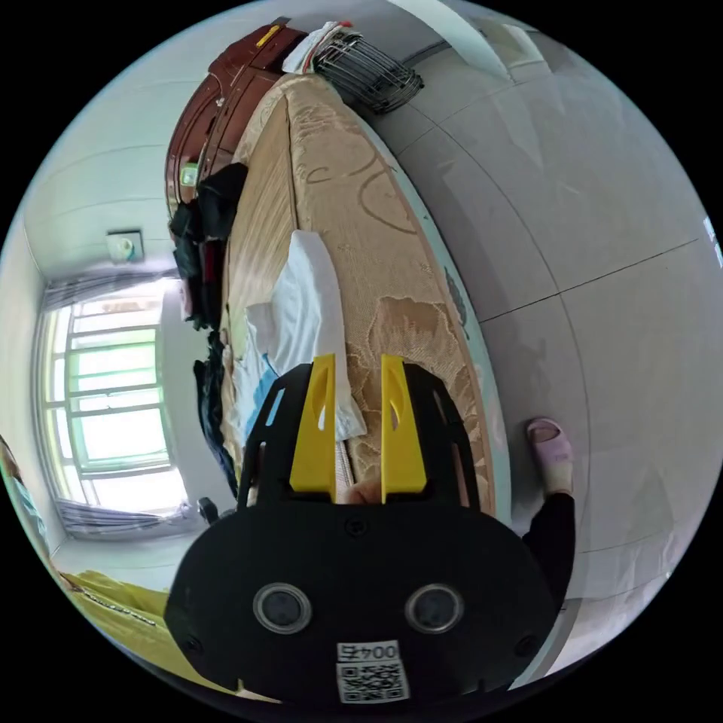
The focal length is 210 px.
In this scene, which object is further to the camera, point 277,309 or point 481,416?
point 277,309

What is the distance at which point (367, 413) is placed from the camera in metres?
0.228

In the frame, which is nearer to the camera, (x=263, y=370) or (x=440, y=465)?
(x=440, y=465)

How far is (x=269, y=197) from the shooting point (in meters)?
0.409

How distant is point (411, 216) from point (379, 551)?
0.375 m

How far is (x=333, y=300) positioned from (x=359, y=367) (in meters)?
0.085

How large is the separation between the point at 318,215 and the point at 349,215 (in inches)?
1.98

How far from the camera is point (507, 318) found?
599mm

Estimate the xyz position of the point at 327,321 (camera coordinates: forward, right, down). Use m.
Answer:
(0.238, -0.042, -0.052)

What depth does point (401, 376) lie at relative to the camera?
99 millimetres

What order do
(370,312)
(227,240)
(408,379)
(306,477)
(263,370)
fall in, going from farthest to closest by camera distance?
(227,240) → (263,370) → (370,312) → (408,379) → (306,477)

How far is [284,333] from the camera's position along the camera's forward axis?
31.4 cm

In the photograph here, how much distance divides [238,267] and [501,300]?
0.995m

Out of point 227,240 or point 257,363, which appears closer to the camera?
point 257,363

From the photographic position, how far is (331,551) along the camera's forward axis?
0.129ft

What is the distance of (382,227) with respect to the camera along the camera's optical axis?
256 mm

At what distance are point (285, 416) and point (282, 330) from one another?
26.8 cm

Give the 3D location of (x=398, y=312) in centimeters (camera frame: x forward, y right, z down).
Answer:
(23.8, 3.9, -6.3)

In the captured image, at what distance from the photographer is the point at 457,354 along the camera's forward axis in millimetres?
255

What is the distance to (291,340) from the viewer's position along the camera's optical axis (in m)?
0.299

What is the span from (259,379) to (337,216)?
42.9cm

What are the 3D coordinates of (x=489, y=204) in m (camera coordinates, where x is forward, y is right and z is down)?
(0.551, 0.464, -0.600)

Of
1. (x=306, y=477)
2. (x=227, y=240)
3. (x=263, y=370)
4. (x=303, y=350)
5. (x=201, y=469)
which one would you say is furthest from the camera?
(x=201, y=469)
